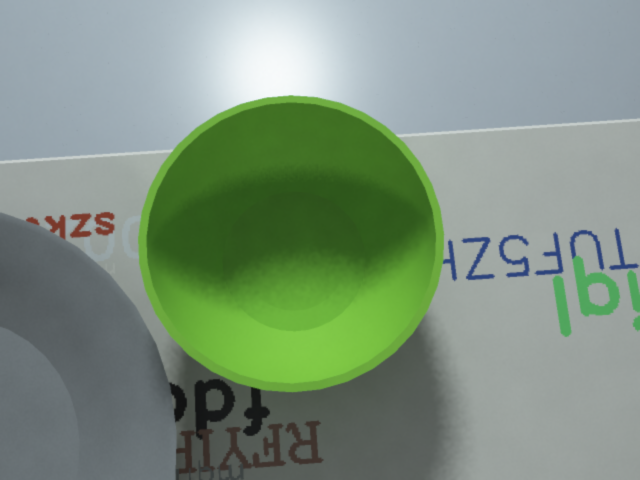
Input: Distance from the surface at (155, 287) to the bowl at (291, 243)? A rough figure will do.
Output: The estimated distance from the surface at (155, 287) to the bowl at (291, 243) is 7 cm.
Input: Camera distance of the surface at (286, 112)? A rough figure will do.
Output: From the viewpoint of this photo, the surface at (286, 112) is 28 cm away.
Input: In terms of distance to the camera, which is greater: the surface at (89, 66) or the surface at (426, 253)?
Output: Comparing the surface at (89, 66) with the surface at (426, 253), the object at greater depth is the surface at (89, 66).
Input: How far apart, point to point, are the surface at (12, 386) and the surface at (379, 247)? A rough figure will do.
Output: In the real scene, the surface at (12, 386) and the surface at (379, 247) are separated by 16 cm, point to point.
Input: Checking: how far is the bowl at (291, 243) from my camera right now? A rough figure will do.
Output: As far as I can tell, the bowl at (291, 243) is 31 cm from the camera.
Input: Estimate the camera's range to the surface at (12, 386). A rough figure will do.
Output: Looking through the camera, the surface at (12, 386) is about 29 cm away.
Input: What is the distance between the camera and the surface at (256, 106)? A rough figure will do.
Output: From the lens, the surface at (256, 106) is about 28 cm away.
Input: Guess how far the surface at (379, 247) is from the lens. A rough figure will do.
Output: Relative to the camera, the surface at (379, 247) sits at a depth of 30 cm.
